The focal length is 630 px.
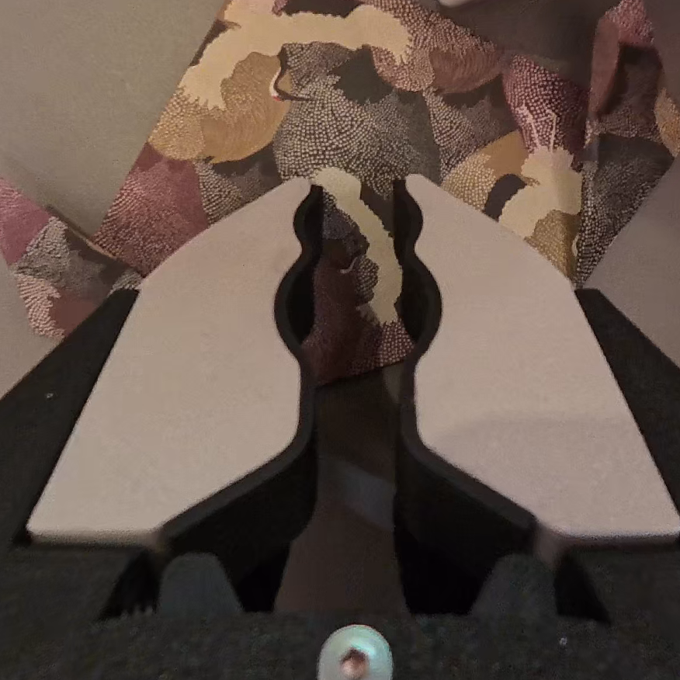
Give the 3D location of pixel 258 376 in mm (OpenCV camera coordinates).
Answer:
(-10, 4, 82)

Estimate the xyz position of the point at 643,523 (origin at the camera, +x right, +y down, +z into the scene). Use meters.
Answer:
(0.031, 0.018, 0.066)

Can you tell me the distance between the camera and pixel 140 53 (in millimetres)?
144

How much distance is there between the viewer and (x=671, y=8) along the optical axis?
0.440 ft

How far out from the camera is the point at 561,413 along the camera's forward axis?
0.250 feet

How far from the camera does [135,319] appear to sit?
9.0 centimetres

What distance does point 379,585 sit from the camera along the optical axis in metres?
0.151

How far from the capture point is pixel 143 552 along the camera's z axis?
6.7cm

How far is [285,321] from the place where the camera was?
0.304 feet

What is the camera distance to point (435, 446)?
73 millimetres

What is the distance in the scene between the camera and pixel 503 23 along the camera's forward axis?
13.7 cm
